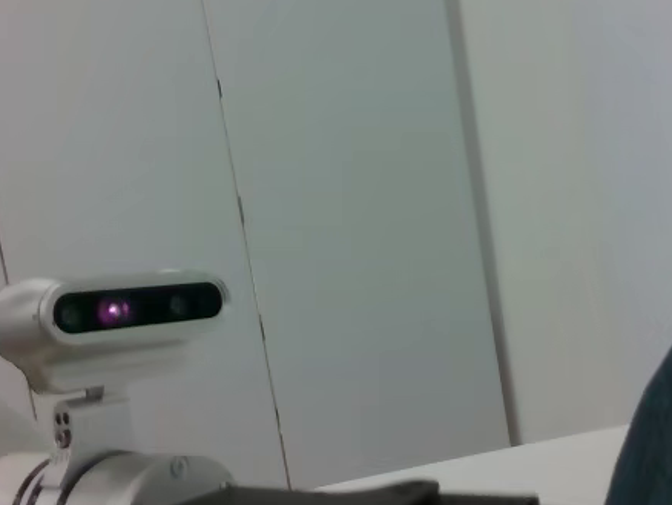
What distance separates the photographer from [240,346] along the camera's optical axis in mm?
1455

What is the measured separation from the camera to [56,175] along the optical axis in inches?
53.95

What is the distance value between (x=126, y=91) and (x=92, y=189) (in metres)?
0.152

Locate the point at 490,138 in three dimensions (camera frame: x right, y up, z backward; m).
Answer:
(0.210, 0.155, -1.257)

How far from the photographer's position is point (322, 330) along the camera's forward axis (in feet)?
4.618

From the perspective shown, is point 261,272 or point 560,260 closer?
point 560,260

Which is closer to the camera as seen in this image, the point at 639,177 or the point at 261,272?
the point at 639,177

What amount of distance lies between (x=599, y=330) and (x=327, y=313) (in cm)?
49.7

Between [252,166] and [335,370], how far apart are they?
33.5 cm

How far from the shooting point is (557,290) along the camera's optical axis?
1.117m

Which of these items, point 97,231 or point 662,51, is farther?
point 97,231

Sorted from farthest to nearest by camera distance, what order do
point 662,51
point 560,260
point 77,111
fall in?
point 77,111
point 560,260
point 662,51

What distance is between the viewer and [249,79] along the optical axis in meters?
1.336

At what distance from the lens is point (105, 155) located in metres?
1.362

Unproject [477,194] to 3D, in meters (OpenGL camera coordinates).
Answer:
(0.209, 0.086, -1.358)

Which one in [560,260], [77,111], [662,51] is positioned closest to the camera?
[662,51]

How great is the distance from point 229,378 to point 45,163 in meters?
0.427

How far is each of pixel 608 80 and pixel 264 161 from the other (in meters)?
0.619

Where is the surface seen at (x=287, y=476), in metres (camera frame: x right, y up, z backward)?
(-0.075, -0.350, -1.461)

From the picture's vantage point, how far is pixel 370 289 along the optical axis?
1395 millimetres

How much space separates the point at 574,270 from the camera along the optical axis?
1.048 meters

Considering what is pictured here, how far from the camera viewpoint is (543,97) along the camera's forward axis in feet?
3.398
